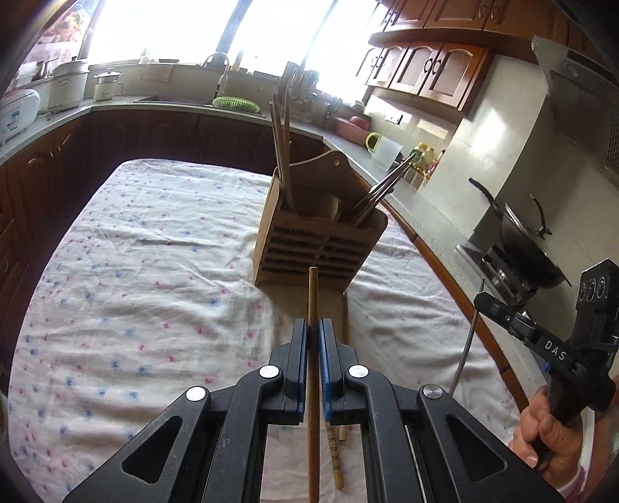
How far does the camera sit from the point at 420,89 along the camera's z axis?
90.0 cm

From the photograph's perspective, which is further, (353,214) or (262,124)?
(262,124)

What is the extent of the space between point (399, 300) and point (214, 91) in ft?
5.691

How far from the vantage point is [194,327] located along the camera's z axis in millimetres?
232

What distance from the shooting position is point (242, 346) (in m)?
0.240

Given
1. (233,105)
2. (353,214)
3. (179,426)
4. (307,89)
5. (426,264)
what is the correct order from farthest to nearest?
(307,89), (233,105), (426,264), (353,214), (179,426)

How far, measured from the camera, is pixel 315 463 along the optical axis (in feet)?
0.280

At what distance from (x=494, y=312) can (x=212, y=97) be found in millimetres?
1827

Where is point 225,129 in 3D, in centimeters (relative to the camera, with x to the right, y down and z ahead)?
(-47.0, -72.3, 107.0)

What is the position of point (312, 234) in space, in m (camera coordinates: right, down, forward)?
(-0.001, -0.035, 0.280)

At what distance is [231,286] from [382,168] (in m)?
1.048

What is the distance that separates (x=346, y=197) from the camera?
320mm

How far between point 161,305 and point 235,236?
0.176 meters

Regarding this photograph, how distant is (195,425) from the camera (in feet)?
0.148

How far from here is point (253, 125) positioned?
1.102 meters

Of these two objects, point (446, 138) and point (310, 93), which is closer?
point (446, 138)

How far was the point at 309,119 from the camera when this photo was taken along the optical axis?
1507 mm

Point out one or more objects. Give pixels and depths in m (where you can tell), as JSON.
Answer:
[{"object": "wok", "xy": [522, 247]}, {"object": "white floral cloth", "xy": [135, 290], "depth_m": 0.226}, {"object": "wooden chopstick", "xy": [312, 298]}, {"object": "slatted wooden utensil holder", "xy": [317, 247], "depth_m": 0.296}]
